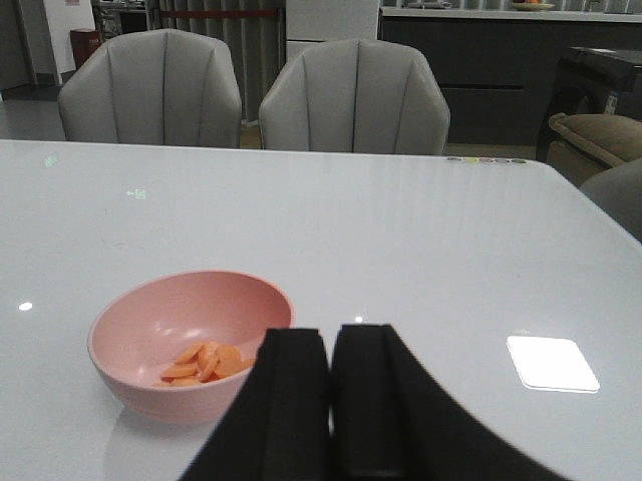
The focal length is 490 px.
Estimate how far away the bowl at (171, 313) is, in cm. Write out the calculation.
True size ≈ 12.5 cm
Edges: (128, 407), (231, 271)
Size in the image = √((231 - 128)² + (407 - 271)²) = 171 px
Depth = focal length × true size / size in the image = 490 × 12.5 / 171 = 35.8 cm
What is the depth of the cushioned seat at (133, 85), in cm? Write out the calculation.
True size ≈ 44.3 cm
Edges: (66, 83), (238, 90)
Size in the image = √((238 - 66)² + (90 - 83)²) = 172 px
Depth = focal length × true size / size in the image = 490 × 44.3 / 172 = 126.2 cm
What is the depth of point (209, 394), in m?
0.294
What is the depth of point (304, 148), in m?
1.290
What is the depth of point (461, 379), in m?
0.380
